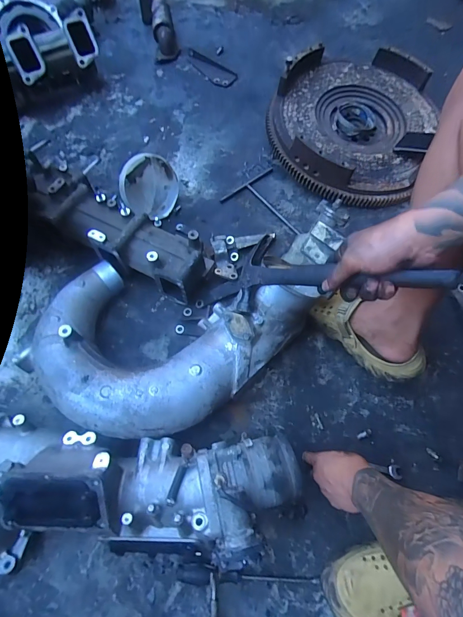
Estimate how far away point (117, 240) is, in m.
0.67
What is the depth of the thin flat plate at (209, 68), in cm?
104.1
